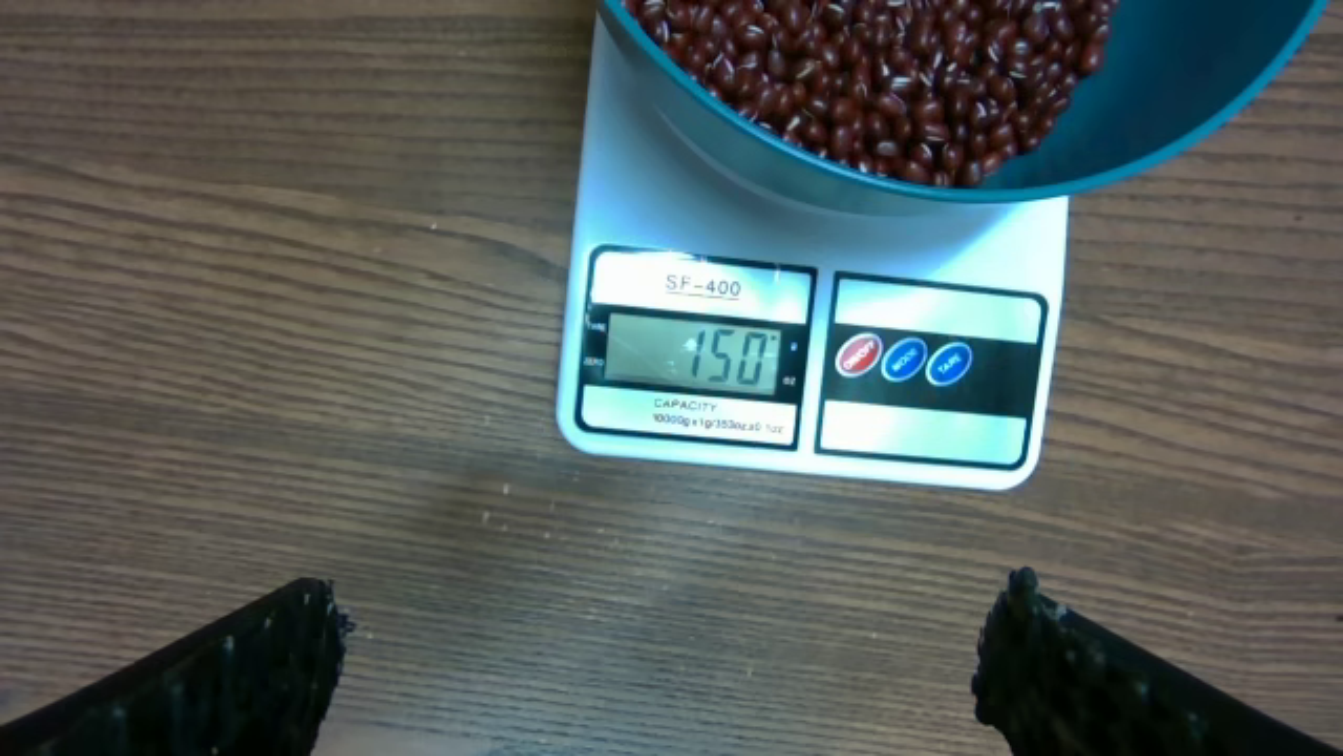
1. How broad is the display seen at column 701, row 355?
2.0 cm
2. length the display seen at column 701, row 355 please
5.1 cm
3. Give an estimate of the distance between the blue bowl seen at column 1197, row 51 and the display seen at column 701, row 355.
13.9 cm
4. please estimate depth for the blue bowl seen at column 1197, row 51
15.2 cm
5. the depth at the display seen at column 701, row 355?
20.7 cm
